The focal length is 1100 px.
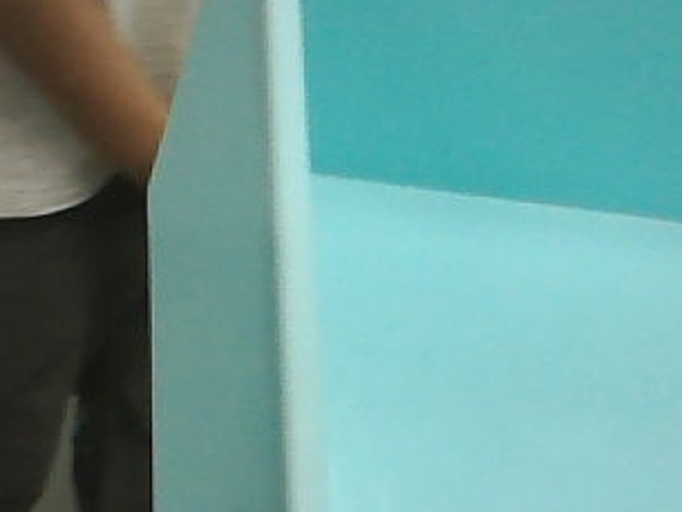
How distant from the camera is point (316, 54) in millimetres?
233

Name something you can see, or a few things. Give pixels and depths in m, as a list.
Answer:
- blue bin [647,484]: 0.248 m

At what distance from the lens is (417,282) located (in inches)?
10.06

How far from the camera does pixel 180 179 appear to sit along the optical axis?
218 millimetres

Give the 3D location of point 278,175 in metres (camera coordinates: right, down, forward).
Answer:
(-0.007, -0.010, 0.131)

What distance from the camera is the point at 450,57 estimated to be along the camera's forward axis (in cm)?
22.6

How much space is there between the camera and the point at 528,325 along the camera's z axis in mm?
258

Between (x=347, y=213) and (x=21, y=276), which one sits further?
(x=21, y=276)

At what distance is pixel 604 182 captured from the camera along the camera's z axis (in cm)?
26.9

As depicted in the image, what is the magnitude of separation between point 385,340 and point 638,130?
0.077 meters

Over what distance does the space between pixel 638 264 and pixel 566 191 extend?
2.5cm

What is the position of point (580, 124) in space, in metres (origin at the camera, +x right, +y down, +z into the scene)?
(0.054, -0.030, 0.254)

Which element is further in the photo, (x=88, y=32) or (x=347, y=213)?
(x=88, y=32)

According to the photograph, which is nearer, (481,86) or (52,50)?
(481,86)

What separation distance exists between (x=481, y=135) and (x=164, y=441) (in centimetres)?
10.0

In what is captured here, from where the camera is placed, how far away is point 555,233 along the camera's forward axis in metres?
0.273

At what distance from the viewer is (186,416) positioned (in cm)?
20.8
